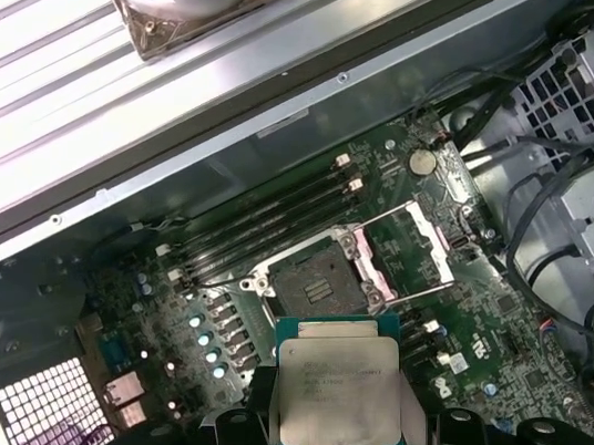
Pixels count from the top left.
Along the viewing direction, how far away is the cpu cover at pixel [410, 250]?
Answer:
around 32.8 cm
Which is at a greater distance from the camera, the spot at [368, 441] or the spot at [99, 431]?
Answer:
the spot at [99, 431]
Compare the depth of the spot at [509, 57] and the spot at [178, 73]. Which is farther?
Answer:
the spot at [178, 73]
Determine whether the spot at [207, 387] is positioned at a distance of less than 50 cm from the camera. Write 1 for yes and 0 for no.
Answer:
1
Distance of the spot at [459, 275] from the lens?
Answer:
around 32.5 cm
